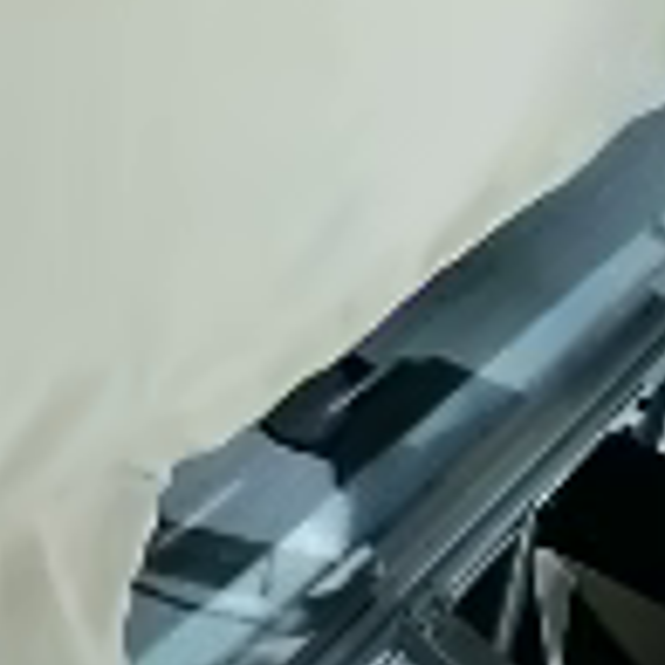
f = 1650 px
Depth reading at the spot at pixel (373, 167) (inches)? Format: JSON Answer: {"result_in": 20.8}
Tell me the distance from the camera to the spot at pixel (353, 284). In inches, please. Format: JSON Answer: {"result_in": 21.6}
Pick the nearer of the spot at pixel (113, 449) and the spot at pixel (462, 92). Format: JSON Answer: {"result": "spot at pixel (113, 449)"}
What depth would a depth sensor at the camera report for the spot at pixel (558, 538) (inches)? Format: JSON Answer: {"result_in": 33.0}
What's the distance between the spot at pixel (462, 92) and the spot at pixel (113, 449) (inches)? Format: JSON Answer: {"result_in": 7.7}
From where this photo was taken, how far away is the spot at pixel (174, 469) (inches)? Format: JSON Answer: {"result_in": 19.9}
